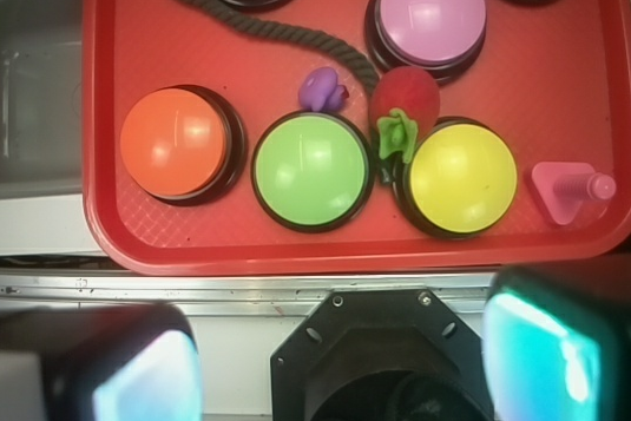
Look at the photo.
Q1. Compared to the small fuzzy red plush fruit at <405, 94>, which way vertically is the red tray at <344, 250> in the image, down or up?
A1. down

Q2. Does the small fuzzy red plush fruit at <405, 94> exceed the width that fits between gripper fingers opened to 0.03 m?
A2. yes

